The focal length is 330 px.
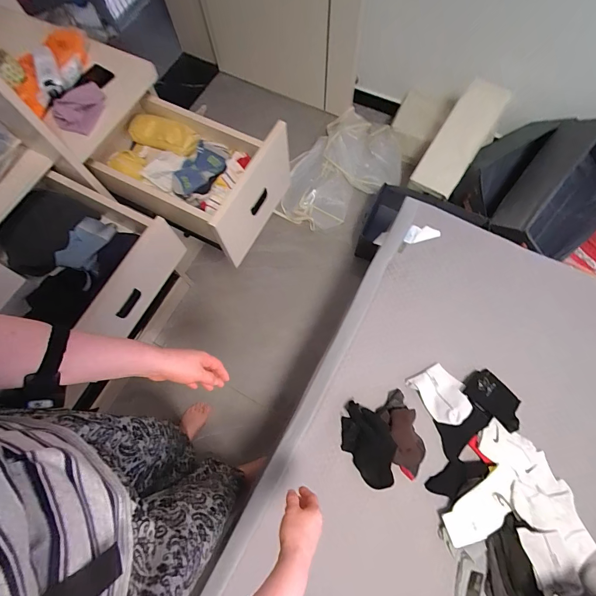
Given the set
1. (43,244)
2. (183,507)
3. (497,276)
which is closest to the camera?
(183,507)

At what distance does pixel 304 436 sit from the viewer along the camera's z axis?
0.826m

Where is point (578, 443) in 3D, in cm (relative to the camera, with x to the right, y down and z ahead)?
(67.8, 35.2, 80.4)

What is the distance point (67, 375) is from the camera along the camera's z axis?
0.428m

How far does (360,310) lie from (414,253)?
0.786 feet

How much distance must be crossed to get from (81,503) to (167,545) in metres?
0.266

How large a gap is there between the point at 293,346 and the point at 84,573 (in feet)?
4.130

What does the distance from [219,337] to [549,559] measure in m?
1.254

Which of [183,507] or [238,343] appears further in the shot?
[238,343]

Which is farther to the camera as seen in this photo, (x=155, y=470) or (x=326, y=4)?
(x=326, y=4)

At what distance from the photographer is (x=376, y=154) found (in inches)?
63.81

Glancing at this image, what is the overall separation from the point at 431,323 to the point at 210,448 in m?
0.968

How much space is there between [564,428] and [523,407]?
0.370 feet

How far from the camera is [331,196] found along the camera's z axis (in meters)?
1.574

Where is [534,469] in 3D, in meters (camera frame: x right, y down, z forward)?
(0.550, 0.399, 0.775)

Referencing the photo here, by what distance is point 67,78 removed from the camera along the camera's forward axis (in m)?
0.747

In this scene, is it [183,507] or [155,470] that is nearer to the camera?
[183,507]

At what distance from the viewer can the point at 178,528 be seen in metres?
0.594

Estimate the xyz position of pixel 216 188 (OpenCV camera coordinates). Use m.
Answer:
(-0.199, -0.268, 0.812)

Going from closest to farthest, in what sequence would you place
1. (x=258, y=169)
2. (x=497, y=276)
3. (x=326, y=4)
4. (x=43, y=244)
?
(x=258, y=169) → (x=43, y=244) → (x=497, y=276) → (x=326, y=4)

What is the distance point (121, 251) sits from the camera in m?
0.817

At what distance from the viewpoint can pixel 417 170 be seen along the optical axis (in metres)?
1.321

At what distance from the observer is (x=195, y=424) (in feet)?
4.141
